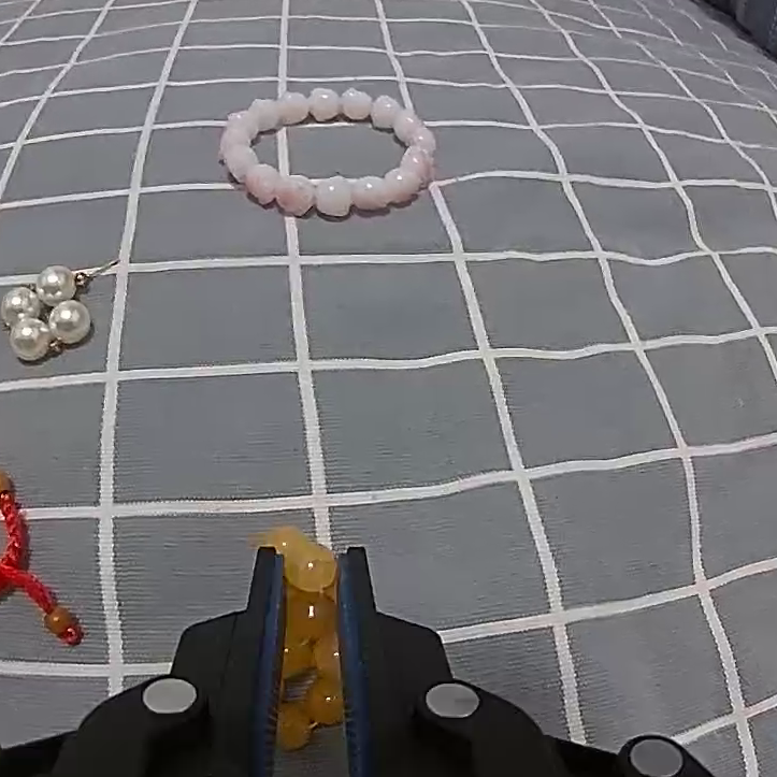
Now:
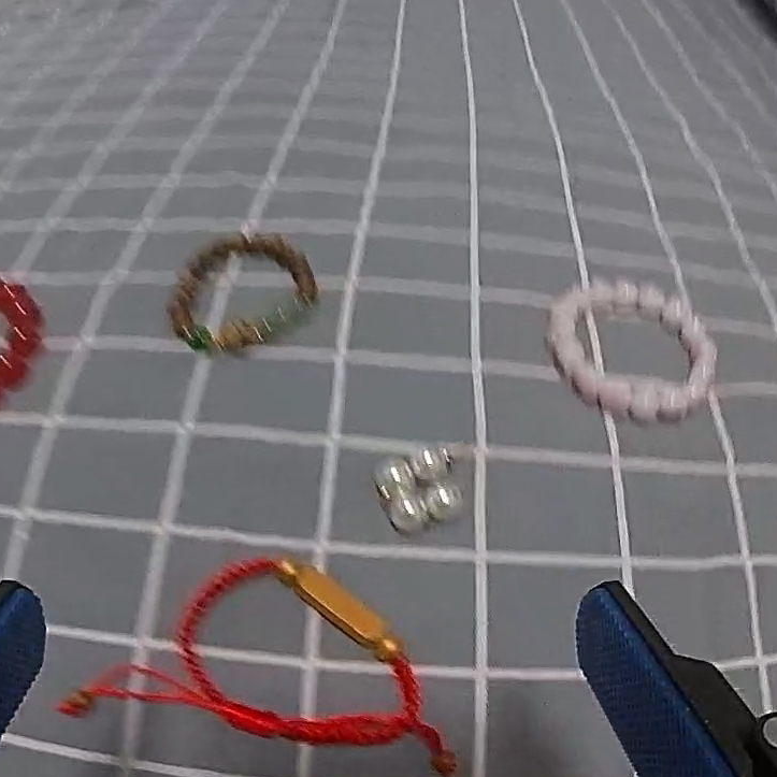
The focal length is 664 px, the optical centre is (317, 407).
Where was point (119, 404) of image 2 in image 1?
out of view
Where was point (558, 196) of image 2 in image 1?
[271, 35]
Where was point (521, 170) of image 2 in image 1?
[236, 22]
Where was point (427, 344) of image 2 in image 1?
[88, 184]
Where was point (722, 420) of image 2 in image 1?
[448, 211]
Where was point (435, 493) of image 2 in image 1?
[58, 315]
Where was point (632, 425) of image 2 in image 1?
[320, 222]
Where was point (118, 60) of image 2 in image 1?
out of view
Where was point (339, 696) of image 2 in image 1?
out of view
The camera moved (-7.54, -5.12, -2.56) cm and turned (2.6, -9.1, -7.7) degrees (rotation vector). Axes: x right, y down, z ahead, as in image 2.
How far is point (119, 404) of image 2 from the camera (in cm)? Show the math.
Same point in image 1: out of view, so can't triangulate
Estimated depth ≈ 22.7 cm
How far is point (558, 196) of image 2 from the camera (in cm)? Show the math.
Same point in image 1: (271, 35)
Lens distortion: too large to triangulate
Estimated depth ≈ 30.4 cm
